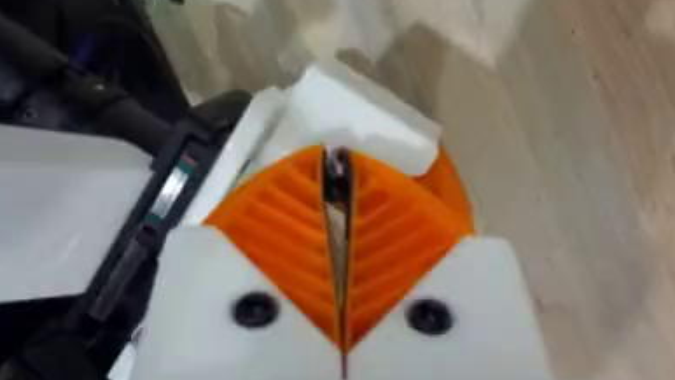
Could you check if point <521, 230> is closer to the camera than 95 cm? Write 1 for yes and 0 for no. 1
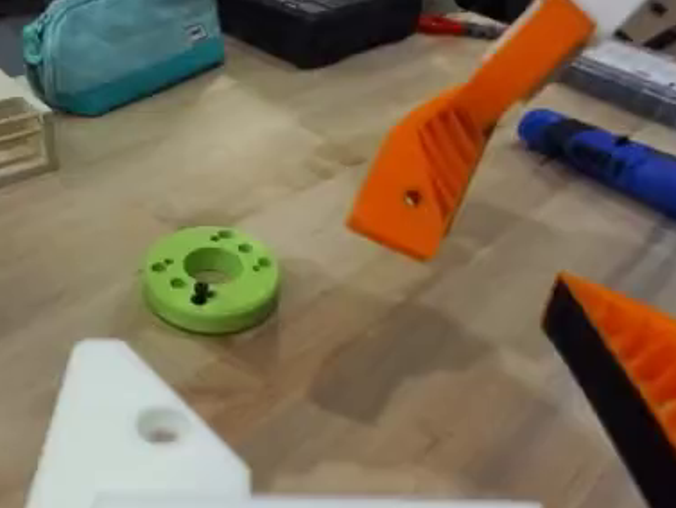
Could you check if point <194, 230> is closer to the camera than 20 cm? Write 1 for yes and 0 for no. 0
